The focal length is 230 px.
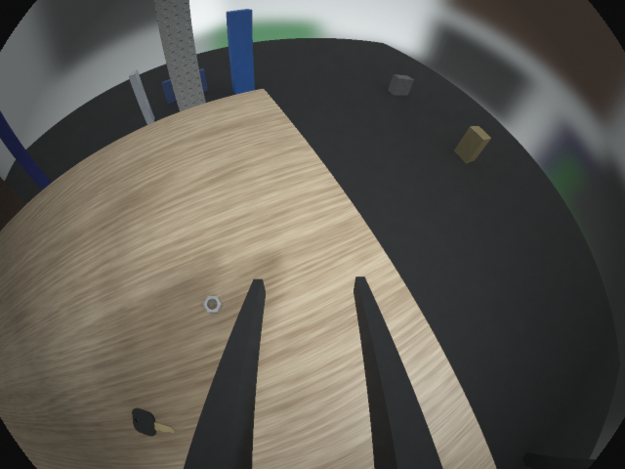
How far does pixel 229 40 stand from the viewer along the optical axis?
1.378 m

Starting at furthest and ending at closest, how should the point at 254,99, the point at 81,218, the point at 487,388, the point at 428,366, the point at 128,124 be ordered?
1. the point at 128,124
2. the point at 487,388
3. the point at 254,99
4. the point at 81,218
5. the point at 428,366

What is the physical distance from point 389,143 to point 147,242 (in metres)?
1.896

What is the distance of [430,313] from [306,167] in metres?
1.170

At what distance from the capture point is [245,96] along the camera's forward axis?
308 mm

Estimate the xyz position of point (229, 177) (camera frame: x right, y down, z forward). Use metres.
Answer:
(-0.089, -0.061, 0.222)

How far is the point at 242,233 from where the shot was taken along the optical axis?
19.4 centimetres

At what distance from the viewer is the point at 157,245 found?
0.178m

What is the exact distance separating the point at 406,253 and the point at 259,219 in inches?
47.03

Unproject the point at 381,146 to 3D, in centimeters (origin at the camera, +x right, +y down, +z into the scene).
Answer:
(55.9, -71.7, 167.4)

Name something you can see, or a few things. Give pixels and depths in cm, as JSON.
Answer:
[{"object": "nut", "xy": [209, 301], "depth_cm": 15.8}, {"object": "key", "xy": [148, 423], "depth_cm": 10.0}]

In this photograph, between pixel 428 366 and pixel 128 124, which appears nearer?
pixel 428 366

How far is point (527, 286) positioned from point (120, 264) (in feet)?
7.318

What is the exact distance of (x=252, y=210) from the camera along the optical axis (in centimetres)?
20.6

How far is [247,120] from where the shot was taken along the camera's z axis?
0.898ft

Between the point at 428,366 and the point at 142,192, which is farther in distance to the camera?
the point at 142,192

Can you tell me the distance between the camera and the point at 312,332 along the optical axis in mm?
160

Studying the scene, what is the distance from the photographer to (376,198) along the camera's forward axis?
1.396 metres
